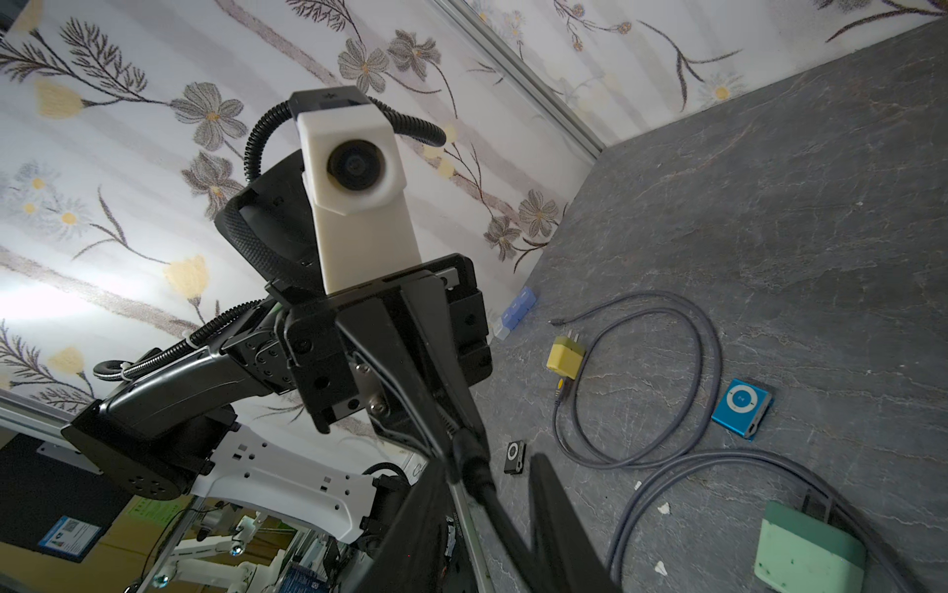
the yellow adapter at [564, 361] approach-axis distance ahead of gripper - 30.7 centimeters
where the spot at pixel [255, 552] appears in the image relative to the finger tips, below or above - below
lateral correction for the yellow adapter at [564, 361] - right
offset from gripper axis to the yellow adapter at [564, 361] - 11.2 centimeters right / 20.0 centimeters down
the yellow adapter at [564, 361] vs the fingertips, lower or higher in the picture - higher
